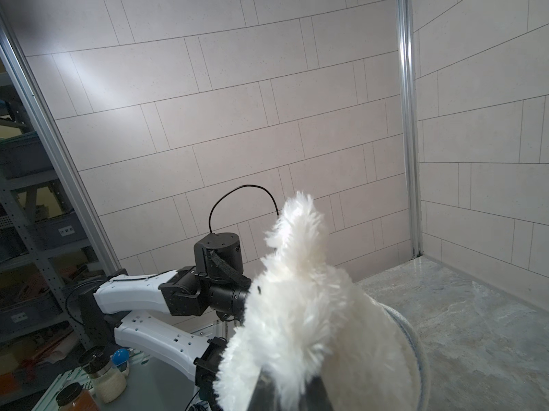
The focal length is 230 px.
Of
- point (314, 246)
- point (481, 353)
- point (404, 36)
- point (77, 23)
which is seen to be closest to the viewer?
point (314, 246)

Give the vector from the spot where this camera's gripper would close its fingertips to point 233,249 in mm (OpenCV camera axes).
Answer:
(-65, 8, 264)

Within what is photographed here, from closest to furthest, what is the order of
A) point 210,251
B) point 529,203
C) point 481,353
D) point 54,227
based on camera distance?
1. point 210,251
2. point 481,353
3. point 529,203
4. point 54,227

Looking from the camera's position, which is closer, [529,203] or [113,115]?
[529,203]

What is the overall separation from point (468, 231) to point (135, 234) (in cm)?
101.3

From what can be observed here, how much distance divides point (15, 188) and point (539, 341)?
2.477m

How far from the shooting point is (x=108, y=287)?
436 millimetres

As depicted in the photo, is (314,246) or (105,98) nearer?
(314,246)

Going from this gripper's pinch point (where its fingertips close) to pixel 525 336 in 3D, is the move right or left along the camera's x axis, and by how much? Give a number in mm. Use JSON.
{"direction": "right", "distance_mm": 553}

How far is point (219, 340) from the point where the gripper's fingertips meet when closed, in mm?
458

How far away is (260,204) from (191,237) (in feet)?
0.779

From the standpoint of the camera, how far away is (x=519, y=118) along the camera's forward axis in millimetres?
512

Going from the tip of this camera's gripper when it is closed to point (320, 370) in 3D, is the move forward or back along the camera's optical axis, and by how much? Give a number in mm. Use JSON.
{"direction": "back", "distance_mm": 21}

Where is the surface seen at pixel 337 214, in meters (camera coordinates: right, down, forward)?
(0.229, 0.036, 0.828)

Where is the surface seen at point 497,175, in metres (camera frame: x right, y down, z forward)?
(0.576, -0.071, 0.578)

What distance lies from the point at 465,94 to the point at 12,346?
2879 mm

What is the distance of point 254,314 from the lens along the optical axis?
3.12 inches

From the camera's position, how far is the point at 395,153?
829mm

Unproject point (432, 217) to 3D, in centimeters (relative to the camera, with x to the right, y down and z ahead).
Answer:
(56.8, 4.4, 80.1)

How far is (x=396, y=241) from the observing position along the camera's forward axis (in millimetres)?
887

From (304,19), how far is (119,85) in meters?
0.550

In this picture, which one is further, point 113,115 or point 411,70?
point 411,70

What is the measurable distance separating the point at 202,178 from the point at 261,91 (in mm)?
303

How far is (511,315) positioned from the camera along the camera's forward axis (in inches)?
20.50

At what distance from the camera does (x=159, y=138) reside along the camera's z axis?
2.247 feet

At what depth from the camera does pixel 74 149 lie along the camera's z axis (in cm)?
64.7

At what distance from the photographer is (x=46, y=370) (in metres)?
1.627
